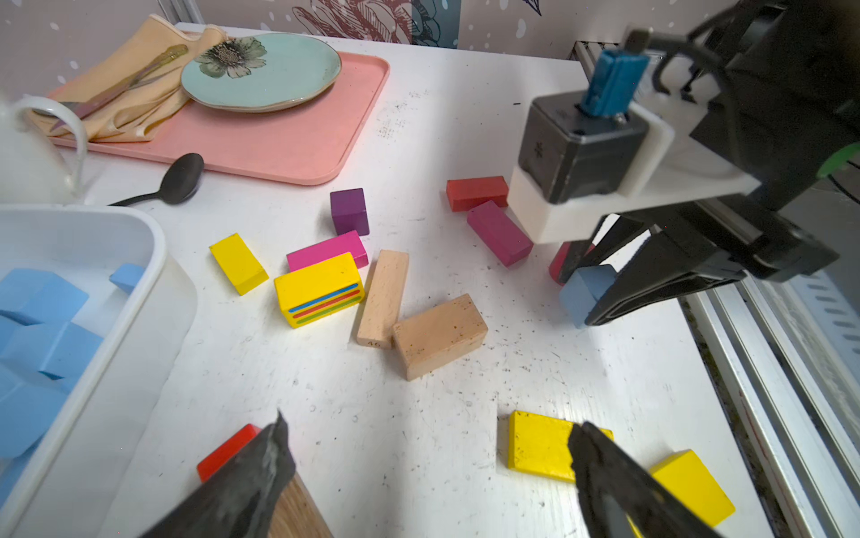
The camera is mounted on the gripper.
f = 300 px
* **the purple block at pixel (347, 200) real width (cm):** 2.9
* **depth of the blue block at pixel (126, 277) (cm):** 21.3
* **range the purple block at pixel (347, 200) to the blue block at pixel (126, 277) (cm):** 16.4
